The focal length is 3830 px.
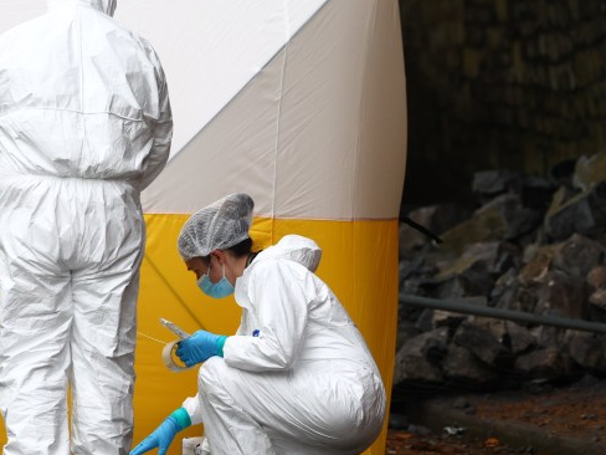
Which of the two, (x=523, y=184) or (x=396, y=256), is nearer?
(x=396, y=256)

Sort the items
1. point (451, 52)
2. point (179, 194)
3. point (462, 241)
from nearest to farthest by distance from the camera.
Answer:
point (179, 194), point (462, 241), point (451, 52)

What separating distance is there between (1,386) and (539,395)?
840 cm

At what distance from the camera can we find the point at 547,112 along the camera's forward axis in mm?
27986

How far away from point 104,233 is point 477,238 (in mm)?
13098

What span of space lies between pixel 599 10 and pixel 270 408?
46.0 ft

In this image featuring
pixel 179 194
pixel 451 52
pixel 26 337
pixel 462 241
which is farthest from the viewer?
pixel 451 52

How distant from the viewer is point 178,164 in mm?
13445

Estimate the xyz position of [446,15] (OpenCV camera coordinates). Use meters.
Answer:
(1.18, -1.75, 31.60)

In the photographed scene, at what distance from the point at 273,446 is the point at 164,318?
1193 millimetres

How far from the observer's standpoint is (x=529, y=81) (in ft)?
93.7

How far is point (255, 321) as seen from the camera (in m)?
12.3

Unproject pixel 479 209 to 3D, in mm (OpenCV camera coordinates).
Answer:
(1185, -121, 25680)

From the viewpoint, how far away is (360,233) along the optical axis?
13.9 meters

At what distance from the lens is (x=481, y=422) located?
18523mm

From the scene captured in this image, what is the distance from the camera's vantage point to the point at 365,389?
40.4 ft

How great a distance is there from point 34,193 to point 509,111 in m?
18.1

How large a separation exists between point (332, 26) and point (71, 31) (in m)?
2.27

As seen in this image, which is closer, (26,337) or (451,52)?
(26,337)

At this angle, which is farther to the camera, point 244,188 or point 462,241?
point 462,241

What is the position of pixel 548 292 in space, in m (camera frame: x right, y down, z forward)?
(1.29, 0.34, 20.11)

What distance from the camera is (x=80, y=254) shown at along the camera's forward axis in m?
11.4

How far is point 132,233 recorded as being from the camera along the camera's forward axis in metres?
11.7
